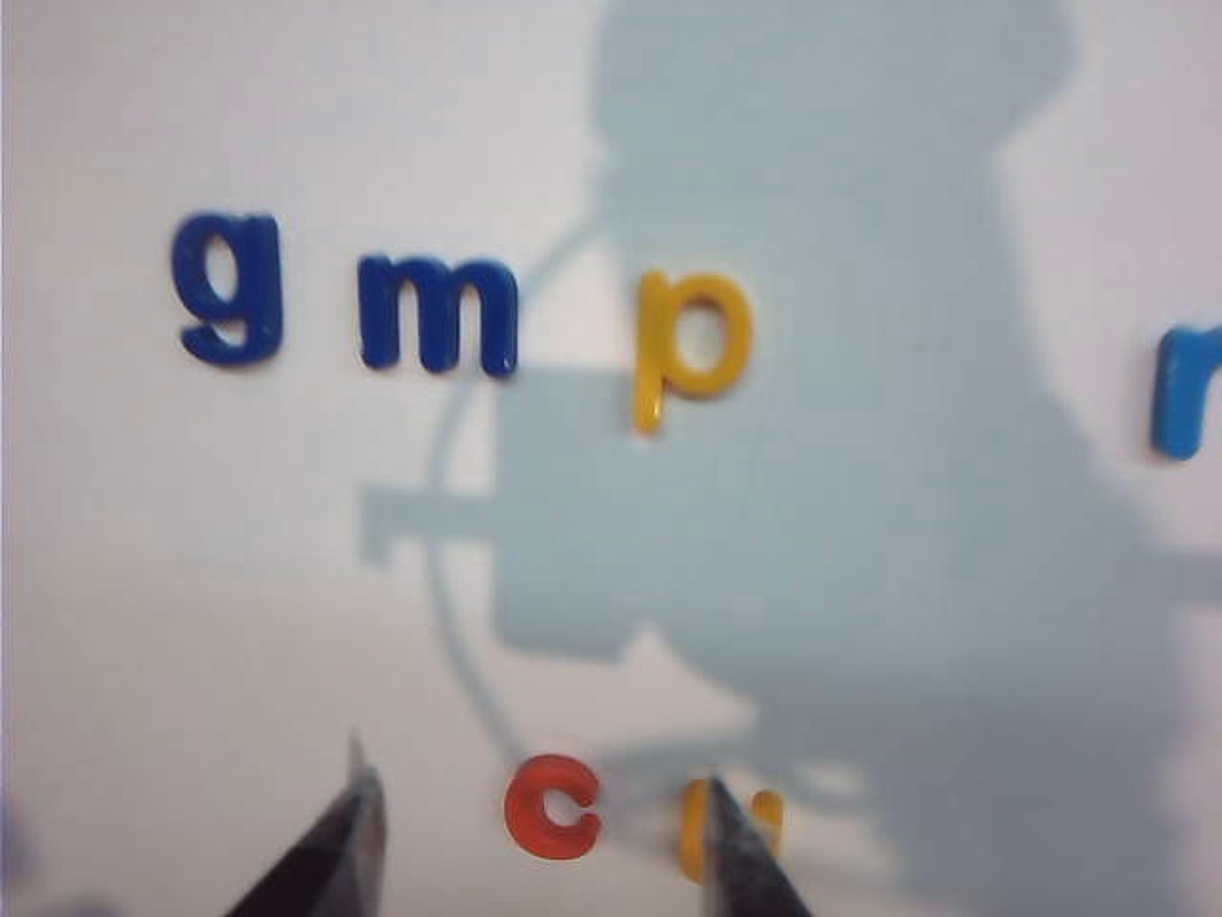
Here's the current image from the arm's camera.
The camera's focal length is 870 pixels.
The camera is 18 centimeters above the work surface.
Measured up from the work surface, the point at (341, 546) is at 0 centimeters.
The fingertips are 9 centimeters off the work surface.
